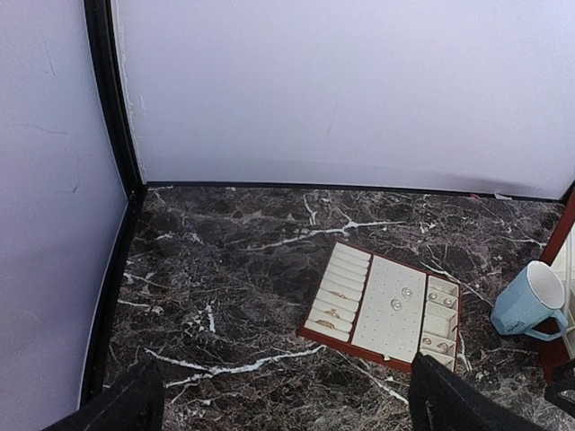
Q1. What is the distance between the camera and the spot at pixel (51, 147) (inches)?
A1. 11.1 inches.

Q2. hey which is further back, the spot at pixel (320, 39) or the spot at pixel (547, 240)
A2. The spot at pixel (547, 240).

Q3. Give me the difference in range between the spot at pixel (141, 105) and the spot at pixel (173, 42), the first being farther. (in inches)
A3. 2.5 inches.

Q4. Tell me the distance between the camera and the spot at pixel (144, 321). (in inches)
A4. 13.9 inches.

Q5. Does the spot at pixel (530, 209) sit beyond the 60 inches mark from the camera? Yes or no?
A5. No.

